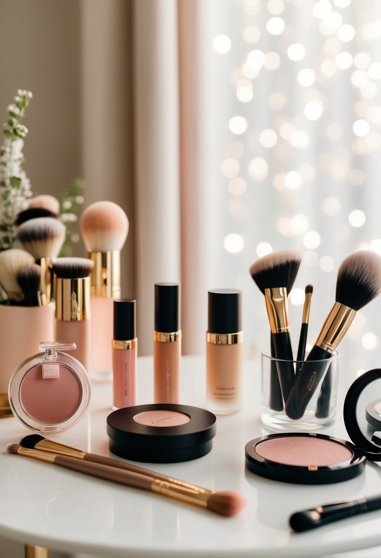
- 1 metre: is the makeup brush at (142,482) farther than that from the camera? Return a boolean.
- False
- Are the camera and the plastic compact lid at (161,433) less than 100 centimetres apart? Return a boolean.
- True
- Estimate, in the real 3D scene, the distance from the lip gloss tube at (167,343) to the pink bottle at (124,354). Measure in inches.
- 1.5 inches or so.
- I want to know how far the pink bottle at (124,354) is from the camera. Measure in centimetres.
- The camera is 76.1 centimetres from the pink bottle at (124,354).
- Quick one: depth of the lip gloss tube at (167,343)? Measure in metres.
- About 0.762 metres from the camera.
